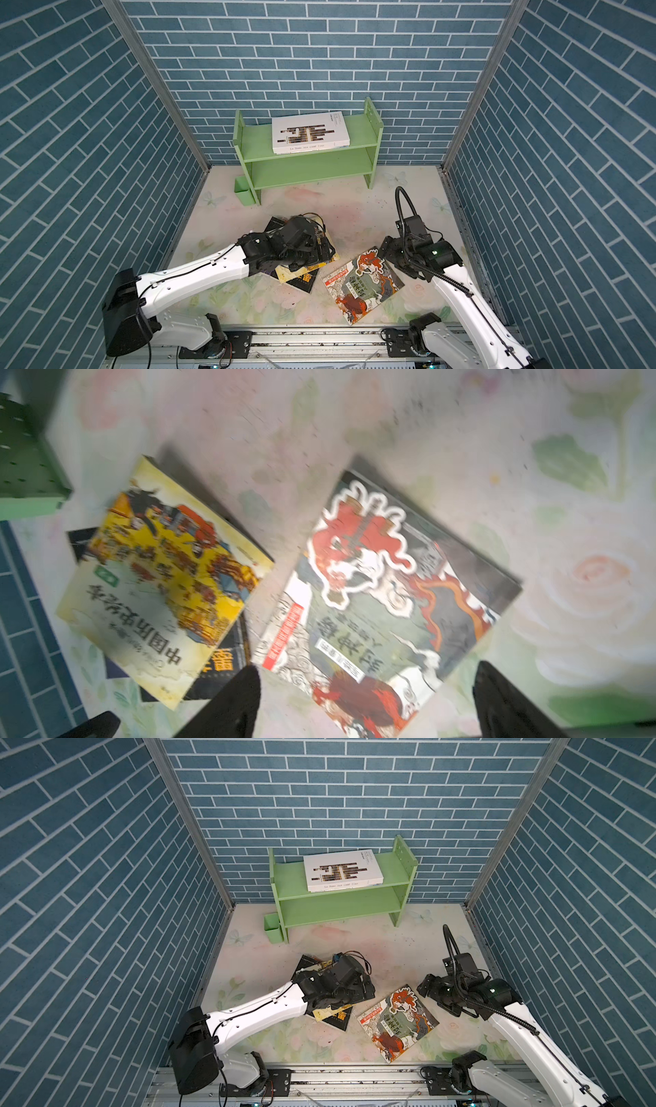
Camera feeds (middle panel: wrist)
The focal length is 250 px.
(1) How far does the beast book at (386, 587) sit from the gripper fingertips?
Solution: 5.8 in
